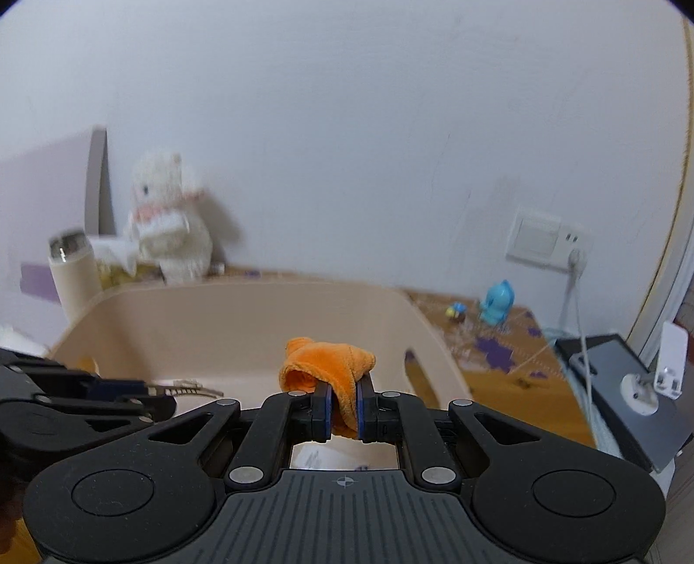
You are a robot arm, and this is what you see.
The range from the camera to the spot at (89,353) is 21.8 cm.
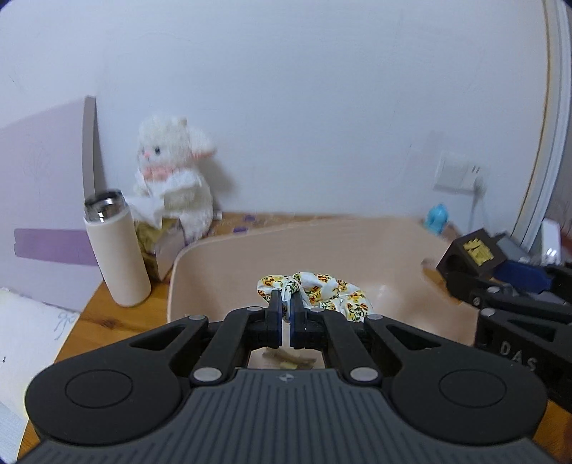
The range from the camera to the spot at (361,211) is 59.7 cm.
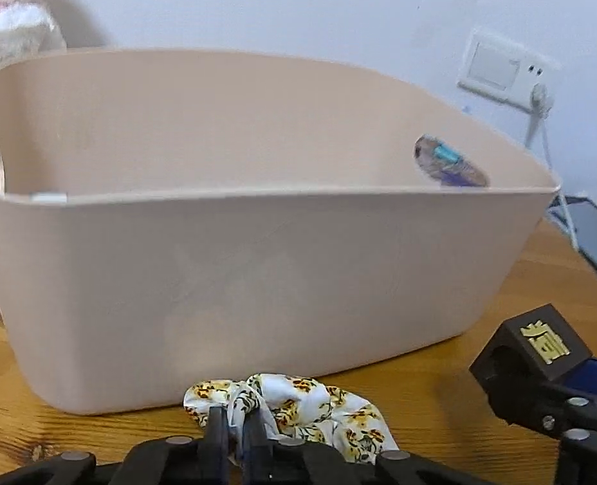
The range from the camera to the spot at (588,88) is 65.9 cm.
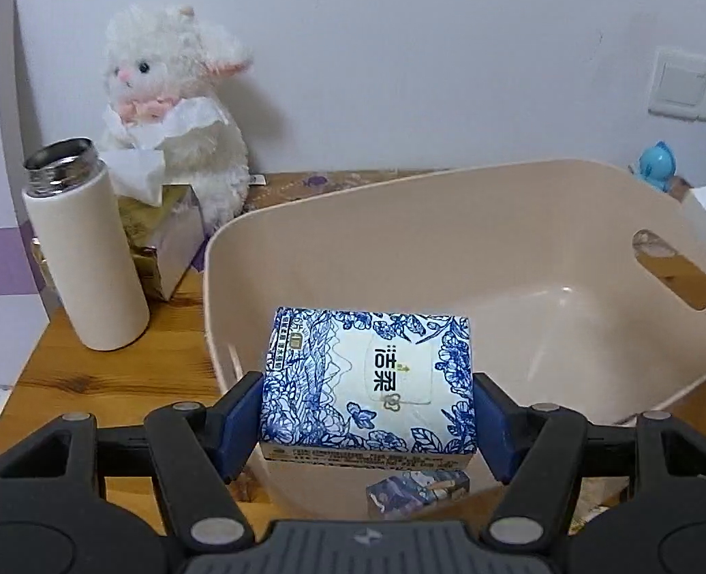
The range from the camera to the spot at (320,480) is 27.4 cm.
